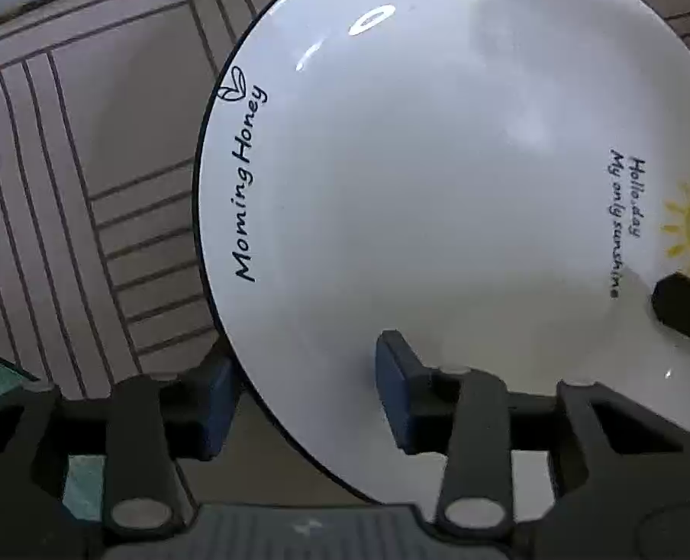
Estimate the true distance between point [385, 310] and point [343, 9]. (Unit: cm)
distance from point [385, 310] to point [343, 9] is roughly 9.9cm
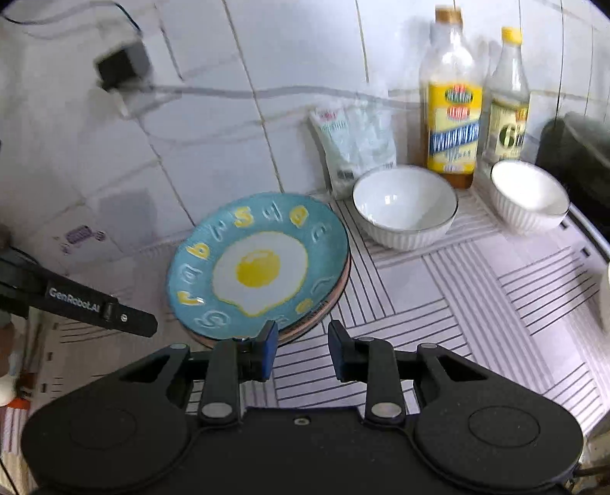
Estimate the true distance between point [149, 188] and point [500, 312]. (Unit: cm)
distance from point [149, 188] to point [500, 312] is roughly 46.7cm
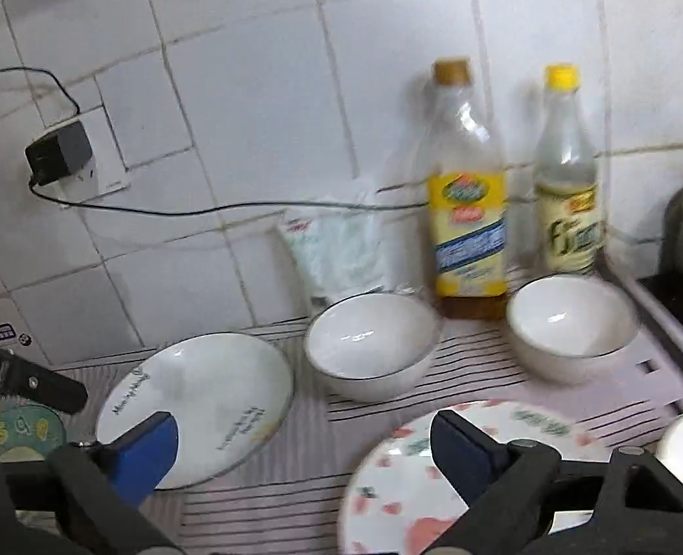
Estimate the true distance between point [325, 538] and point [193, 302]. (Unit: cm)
distance from point [325, 538] to point [193, 302] is roughly 33.3cm
